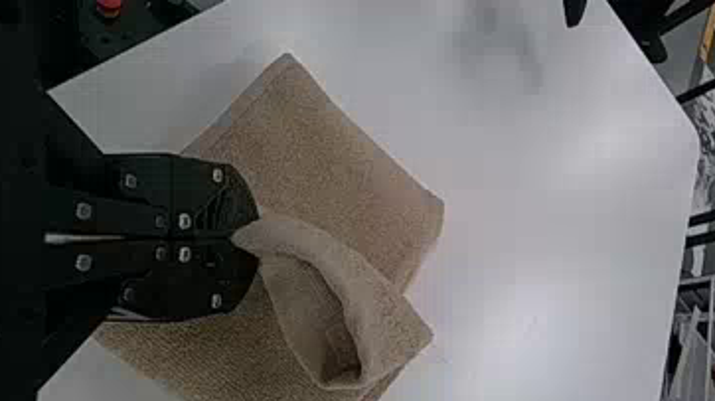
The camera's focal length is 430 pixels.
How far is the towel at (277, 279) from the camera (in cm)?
28.3
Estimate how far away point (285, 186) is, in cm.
29.2
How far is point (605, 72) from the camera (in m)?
0.65
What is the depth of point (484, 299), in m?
0.39
